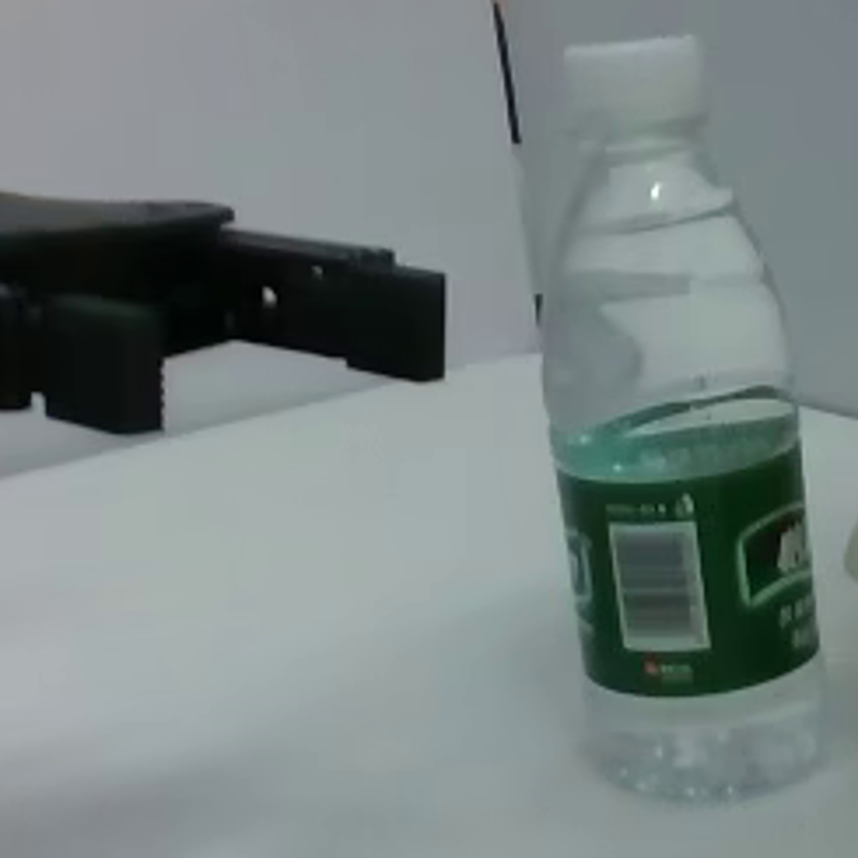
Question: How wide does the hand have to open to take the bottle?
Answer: 5.7 cm

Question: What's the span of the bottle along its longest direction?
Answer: 17.6 cm

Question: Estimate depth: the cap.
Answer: 46.7 cm

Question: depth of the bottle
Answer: 47.8 cm

